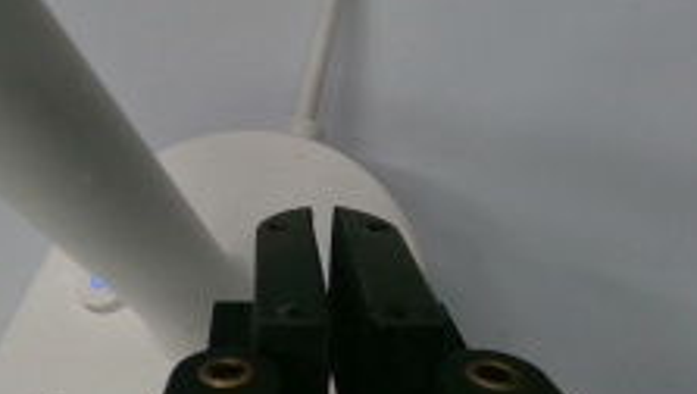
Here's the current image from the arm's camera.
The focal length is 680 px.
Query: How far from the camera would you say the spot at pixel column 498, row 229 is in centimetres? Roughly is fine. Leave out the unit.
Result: 18
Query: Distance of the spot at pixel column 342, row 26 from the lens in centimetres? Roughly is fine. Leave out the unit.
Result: 23
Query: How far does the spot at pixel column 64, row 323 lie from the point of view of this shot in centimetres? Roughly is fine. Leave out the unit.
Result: 16
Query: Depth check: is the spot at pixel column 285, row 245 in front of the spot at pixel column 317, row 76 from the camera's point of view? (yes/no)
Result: Yes.
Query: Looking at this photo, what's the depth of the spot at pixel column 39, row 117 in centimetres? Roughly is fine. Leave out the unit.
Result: 8
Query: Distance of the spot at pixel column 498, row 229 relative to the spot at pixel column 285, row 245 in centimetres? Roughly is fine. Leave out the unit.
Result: 10
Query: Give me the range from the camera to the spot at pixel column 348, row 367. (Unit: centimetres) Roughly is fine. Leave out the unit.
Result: 8
